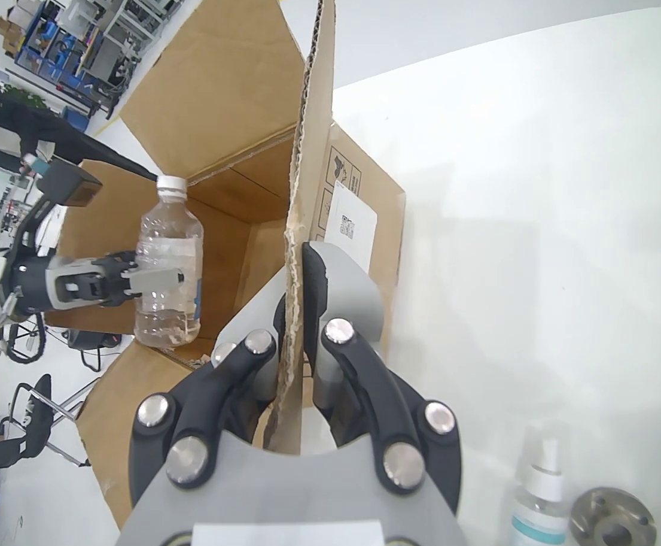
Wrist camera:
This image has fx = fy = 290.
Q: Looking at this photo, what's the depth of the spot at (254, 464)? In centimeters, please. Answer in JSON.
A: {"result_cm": 5.9}
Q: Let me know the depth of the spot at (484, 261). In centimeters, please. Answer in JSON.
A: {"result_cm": 30.3}
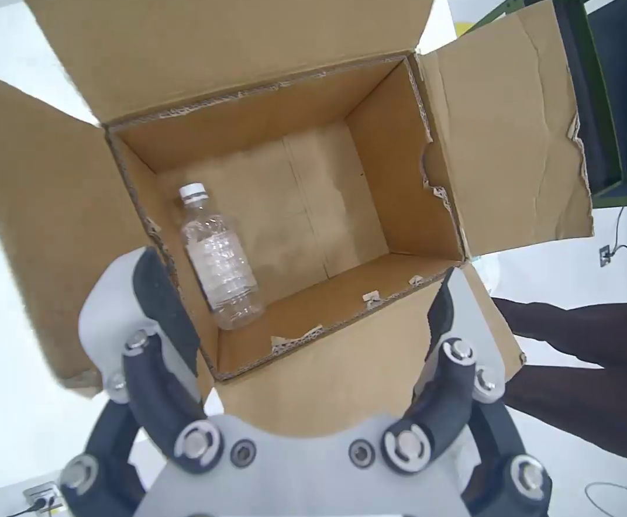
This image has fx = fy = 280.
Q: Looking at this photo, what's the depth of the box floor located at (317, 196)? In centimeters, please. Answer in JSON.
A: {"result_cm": 42.0}
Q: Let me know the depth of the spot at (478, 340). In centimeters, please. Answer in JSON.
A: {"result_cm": 9.0}
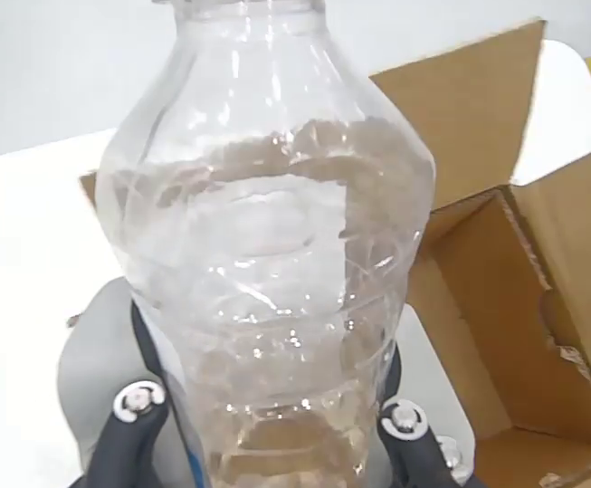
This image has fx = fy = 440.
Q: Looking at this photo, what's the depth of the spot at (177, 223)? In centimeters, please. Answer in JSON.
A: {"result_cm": 7.8}
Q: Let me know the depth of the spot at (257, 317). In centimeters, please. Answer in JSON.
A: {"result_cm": 8.2}
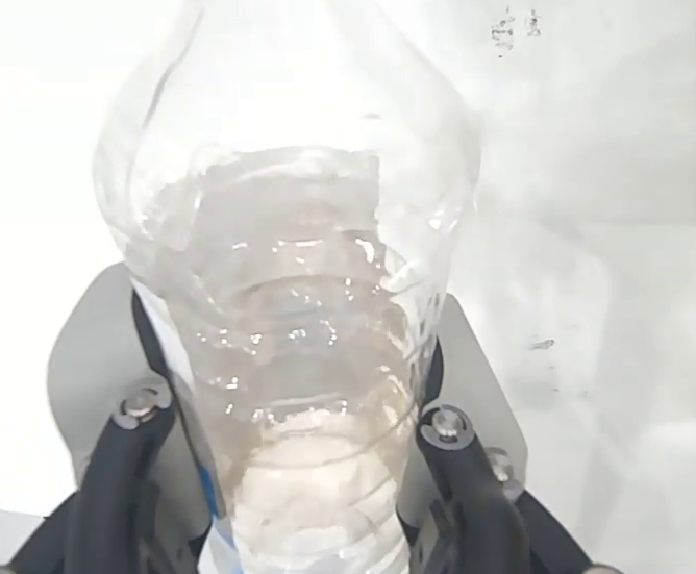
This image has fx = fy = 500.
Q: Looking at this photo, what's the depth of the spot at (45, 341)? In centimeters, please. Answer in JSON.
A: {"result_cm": 32.5}
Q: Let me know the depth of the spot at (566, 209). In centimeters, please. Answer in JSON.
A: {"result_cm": 27.3}
